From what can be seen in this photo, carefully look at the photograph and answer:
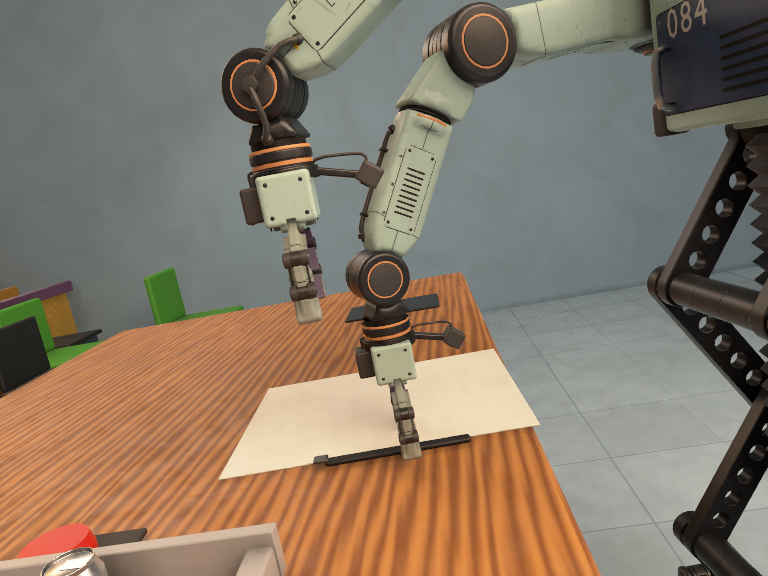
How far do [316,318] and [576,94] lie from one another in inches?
159.81

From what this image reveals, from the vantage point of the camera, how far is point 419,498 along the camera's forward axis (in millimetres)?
669

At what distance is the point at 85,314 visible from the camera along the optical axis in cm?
461.2

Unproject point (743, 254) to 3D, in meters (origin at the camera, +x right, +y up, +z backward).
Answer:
(2.632, 0.245, -4.249)

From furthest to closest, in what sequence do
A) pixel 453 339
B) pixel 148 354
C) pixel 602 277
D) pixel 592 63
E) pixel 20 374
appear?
pixel 602 277
pixel 592 63
pixel 20 374
pixel 148 354
pixel 453 339

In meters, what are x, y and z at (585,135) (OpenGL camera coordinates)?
(1.438, 1.088, -4.142)

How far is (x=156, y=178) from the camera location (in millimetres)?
4366

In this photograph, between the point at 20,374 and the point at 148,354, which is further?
the point at 20,374

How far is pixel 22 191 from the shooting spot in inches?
174.82

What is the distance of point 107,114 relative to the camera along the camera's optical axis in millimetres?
4291

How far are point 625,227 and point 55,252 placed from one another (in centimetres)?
434.2

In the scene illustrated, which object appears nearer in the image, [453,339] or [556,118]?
[453,339]

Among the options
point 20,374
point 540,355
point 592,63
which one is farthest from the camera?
point 592,63

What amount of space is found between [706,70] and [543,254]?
12.337ft

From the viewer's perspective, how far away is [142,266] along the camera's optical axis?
4508mm

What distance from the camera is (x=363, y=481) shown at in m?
0.730

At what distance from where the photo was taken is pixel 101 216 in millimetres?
4447

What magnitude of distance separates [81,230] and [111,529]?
169.56 inches

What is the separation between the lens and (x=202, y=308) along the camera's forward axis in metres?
4.550

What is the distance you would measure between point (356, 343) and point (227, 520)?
0.687 m

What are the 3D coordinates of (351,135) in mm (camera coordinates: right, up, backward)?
(-237, 1111, -4228)

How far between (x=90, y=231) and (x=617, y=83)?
159.19 inches
